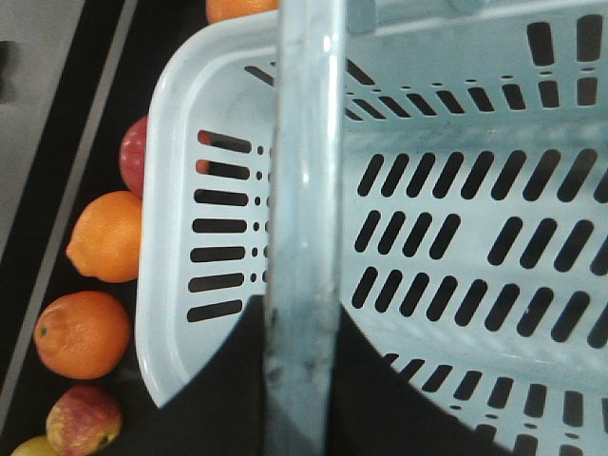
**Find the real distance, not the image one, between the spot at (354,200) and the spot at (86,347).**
I get 33.3 centimetres.

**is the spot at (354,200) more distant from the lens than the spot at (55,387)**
No.

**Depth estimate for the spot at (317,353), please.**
Around 8.5 centimetres.

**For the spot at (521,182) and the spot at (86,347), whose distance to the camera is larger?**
The farther one is the spot at (86,347).

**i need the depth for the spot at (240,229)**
Around 29.9 centimetres.

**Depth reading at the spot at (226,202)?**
It's roughly 29.1 centimetres from the lens.

